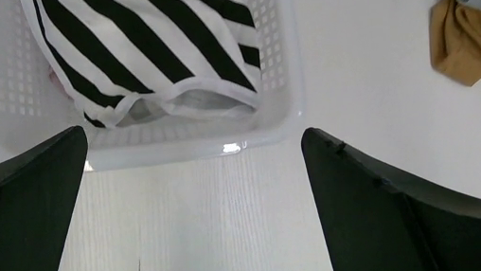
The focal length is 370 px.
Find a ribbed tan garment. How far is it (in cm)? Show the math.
Pixel: (467, 34)
Opposite edges: (451, 78), (474, 9)
Size in pixels = √((474 - 451)² + (78 - 9)²) = 73 px
Actual size ≈ 8.7 cm
Distance from the camera = focal length × actual size / size in pixels = 370 × 8.7 / 73 = 44.1 cm
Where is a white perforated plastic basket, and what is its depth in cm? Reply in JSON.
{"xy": [23, 110], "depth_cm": 33.4}
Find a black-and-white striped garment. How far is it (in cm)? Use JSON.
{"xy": [142, 28], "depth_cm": 30.9}
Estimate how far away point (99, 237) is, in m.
0.372
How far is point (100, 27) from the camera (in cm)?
30.2
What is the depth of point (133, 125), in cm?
37.0
